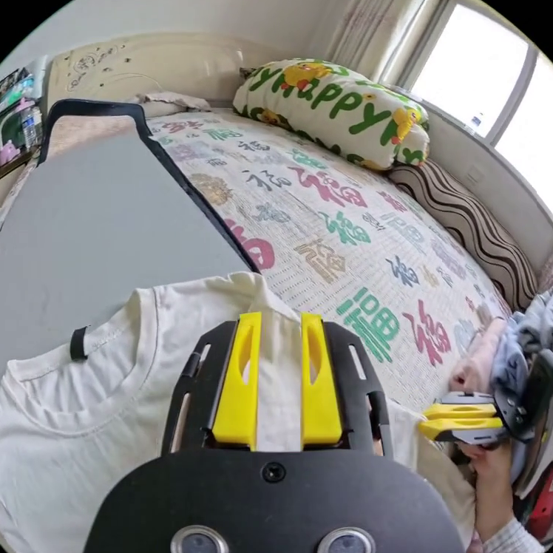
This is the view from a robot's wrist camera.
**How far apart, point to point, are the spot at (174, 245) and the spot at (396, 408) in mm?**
Approx. 365 millimetres

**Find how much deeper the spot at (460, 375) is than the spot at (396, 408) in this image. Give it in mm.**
Approx. 49 millimetres

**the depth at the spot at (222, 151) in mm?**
Approx. 594 millimetres

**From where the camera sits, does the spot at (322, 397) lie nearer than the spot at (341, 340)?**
Yes

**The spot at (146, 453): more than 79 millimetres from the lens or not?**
Yes

